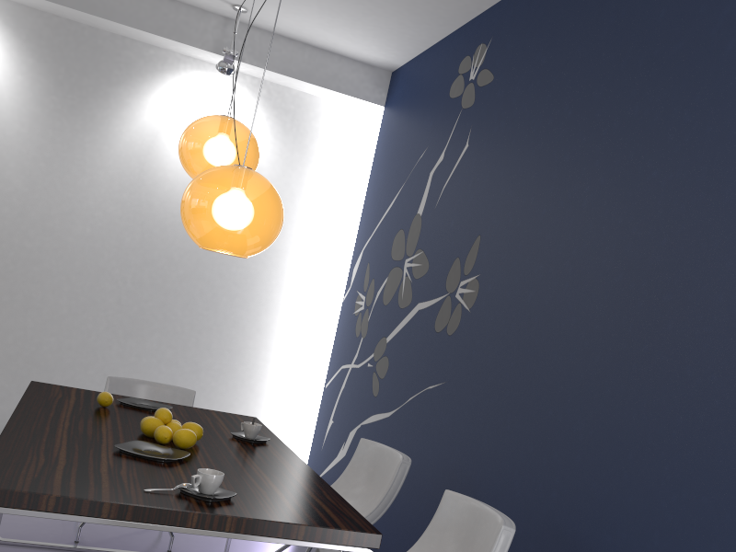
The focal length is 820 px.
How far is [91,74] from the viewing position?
6.40 meters

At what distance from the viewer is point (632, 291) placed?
123 inches

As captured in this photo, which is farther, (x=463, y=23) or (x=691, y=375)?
(x=463, y=23)

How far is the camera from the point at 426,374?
15.7 ft

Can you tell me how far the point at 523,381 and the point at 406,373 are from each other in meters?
1.45

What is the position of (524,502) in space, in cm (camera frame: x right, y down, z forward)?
(68, 98, 350)

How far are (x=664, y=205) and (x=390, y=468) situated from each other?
183cm

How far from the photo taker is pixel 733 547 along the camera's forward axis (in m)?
2.38

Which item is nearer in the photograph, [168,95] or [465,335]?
[465,335]

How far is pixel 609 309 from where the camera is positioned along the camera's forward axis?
323 centimetres

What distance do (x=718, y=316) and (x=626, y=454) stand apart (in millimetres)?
629

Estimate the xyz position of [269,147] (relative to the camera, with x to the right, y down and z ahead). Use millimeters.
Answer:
(-821, -1067, 6838)

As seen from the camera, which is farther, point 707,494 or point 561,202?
point 561,202

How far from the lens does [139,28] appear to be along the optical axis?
6221 mm

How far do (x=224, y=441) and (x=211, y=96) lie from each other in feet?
12.9

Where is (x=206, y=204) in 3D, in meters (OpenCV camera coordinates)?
(-0.53, -0.24, 2.72)

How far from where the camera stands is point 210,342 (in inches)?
264

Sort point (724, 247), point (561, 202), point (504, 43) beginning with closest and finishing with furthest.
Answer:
point (724, 247)
point (561, 202)
point (504, 43)

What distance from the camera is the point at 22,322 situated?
20.5ft

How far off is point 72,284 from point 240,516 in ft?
14.9

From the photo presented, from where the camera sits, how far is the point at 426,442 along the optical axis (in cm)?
458

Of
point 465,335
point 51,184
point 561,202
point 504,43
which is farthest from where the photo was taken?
point 51,184

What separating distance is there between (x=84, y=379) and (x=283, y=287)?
172 cm
